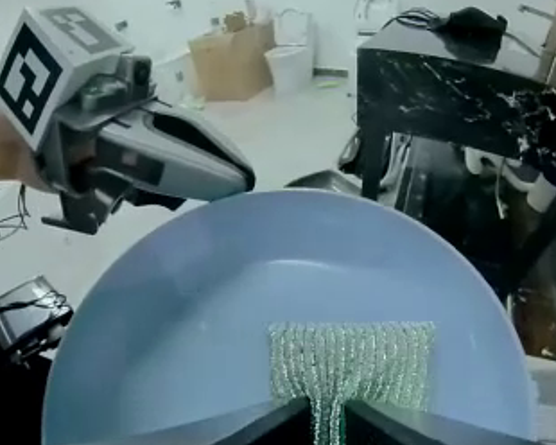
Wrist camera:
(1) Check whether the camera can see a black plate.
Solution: Nope
